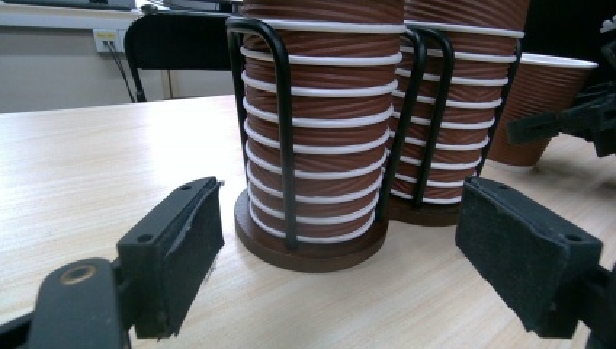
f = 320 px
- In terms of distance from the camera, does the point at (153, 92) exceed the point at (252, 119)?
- yes
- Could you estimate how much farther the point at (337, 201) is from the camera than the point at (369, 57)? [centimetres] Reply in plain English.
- The point at (337, 201) is 2.9 cm farther back.
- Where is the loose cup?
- It is on the table, to the right of the stacked cups in holders.
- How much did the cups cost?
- I can't tell the price of the cups from the photo.
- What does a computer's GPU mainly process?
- Graphics and images
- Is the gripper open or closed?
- It's open.
